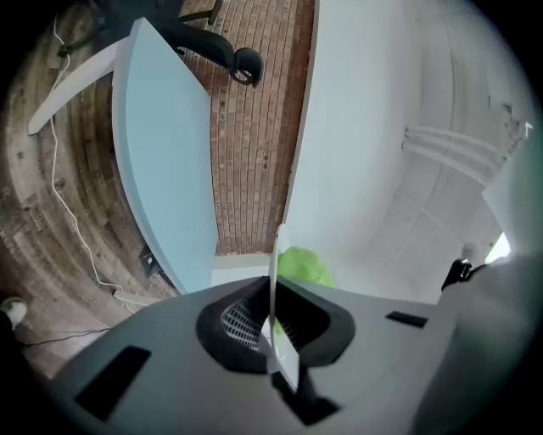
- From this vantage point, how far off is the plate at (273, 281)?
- I'd say 0.094 m.
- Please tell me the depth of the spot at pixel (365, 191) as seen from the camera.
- It's roughly 1.209 m from the lens.
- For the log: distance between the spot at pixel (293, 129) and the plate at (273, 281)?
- Around 1.078 m, point to point.
